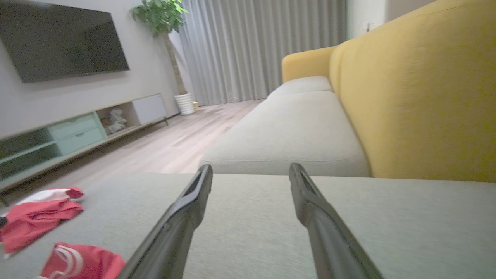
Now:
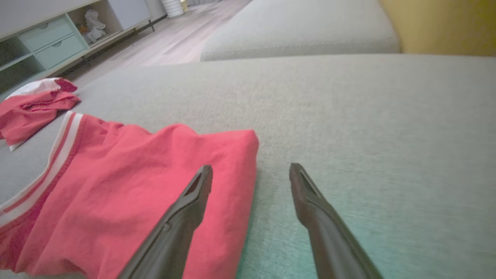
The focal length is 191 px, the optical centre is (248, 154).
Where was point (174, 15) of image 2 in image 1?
[186, 113]
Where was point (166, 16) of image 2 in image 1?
[179, 113]
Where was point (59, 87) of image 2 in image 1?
[68, 197]
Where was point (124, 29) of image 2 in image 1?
[141, 124]
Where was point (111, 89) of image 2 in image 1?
[113, 200]
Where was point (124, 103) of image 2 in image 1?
[120, 220]
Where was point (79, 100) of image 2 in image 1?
[82, 210]
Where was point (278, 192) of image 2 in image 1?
out of view
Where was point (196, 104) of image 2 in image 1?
hidden
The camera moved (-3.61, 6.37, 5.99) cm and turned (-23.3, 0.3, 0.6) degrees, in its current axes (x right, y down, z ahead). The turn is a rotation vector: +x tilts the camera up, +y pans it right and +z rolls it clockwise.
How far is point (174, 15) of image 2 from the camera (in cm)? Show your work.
In image 1: (186, 113)
Lens distortion: small
With the camera's turn undone = (186, 113) rotated by (23.3, -0.3, -0.6) degrees = (171, 19)
Parallax in y = 19 − 15 = 4 px, too small to triangulate
Depth ≈ 293.2 cm
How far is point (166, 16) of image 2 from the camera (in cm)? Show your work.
In image 1: (179, 113)
Lens distortion: small
With the camera's turn undone = (179, 113) rotated by (23.3, -0.3, -0.6) degrees = (163, 19)
Parallax in x = 163 − 166 = -3 px, too small to triangulate
Depth ≈ 300.9 cm
